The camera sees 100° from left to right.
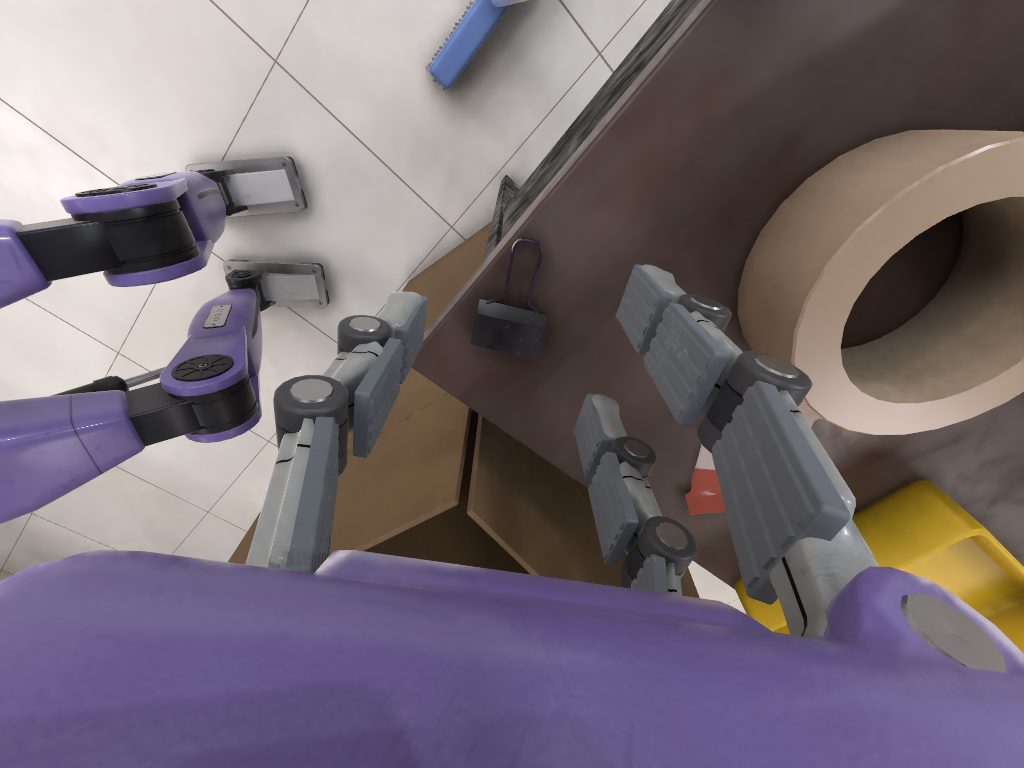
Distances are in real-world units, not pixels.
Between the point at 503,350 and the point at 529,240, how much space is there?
0.162 ft

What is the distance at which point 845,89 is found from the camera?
15.8 centimetres

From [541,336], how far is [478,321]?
29 mm

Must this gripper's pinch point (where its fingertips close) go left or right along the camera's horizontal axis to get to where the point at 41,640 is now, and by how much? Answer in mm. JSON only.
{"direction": "left", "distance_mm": 27}

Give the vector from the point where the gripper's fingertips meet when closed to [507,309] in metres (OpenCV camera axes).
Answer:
(-0.003, -0.027, 0.049)

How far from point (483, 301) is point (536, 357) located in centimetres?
3.5

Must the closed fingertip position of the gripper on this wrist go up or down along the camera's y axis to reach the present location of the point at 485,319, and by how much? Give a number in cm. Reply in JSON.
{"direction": "up", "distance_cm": 2.2}

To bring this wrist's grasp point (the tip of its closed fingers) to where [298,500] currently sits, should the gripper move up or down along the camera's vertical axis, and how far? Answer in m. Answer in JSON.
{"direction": "down", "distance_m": 0.026}

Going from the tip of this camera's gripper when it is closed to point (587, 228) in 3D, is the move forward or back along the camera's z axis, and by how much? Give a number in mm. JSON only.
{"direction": "forward", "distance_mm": 38}

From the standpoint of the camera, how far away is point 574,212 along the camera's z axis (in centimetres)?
18.1

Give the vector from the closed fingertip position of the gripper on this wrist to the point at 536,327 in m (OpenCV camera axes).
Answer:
(0.010, -0.018, 0.047)

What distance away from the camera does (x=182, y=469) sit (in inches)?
49.50

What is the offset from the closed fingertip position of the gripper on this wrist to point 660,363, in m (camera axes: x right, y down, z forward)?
(0.039, 0.002, -0.031)

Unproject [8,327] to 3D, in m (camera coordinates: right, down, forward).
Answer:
(-1.199, -0.135, 1.021)

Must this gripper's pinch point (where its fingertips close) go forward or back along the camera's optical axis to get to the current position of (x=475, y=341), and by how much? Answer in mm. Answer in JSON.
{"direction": "forward", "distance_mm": 49}

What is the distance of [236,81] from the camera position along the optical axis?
765 millimetres

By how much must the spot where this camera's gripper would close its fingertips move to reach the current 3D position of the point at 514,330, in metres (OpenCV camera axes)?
(0.000, -0.017, 0.047)

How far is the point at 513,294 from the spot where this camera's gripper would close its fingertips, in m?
0.064

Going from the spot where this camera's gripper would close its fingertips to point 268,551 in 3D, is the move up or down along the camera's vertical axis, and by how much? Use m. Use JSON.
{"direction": "down", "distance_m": 0.033}

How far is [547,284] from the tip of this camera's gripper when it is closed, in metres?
0.066
